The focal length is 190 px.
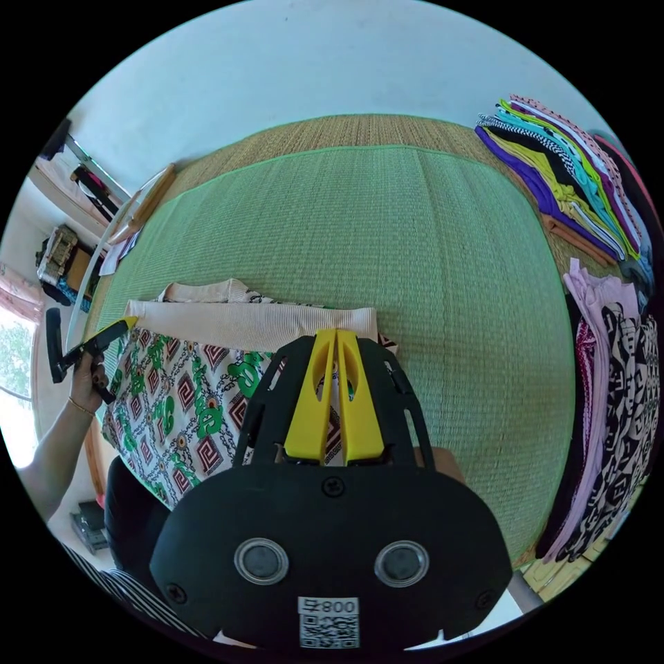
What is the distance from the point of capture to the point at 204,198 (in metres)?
0.406

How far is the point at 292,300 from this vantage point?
0.270 meters

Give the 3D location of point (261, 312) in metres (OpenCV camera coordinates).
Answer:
(-0.103, -0.036, 0.265)

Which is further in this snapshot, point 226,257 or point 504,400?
point 226,257

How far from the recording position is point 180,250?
1.220 ft

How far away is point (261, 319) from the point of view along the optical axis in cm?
26.3

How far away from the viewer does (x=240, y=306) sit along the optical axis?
27.6 cm

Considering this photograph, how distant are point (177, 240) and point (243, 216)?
239 mm

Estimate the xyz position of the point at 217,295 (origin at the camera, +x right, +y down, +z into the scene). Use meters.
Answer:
(-0.202, -0.074, 0.296)

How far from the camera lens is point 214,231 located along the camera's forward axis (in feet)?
1.152

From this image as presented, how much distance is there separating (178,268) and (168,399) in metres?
0.299

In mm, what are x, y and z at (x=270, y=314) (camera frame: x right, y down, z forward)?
(-89, -34, 261)

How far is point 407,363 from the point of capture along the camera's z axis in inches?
8.29

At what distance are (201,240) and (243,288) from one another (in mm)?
229

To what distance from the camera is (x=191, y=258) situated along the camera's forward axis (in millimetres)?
349

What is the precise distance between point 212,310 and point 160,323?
0.184m

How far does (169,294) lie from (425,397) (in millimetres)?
521

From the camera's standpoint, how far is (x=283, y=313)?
0.841ft

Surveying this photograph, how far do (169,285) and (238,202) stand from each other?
9.93 inches
